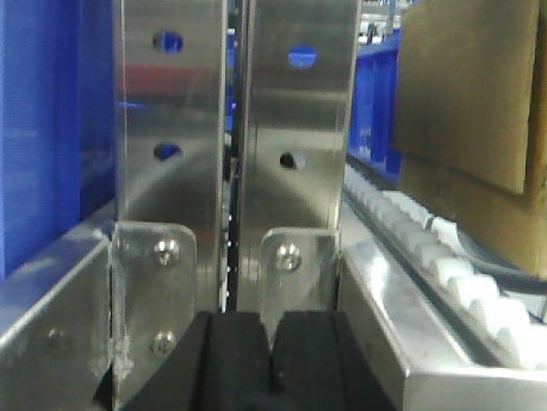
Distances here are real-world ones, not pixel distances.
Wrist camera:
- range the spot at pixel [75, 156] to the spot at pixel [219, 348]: 234mm.
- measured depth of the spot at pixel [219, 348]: 96mm.
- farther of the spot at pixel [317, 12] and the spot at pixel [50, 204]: The spot at pixel [50, 204].
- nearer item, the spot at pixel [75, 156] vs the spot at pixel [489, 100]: The spot at pixel [75, 156].
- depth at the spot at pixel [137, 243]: 265mm.
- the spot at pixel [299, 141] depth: 269mm.
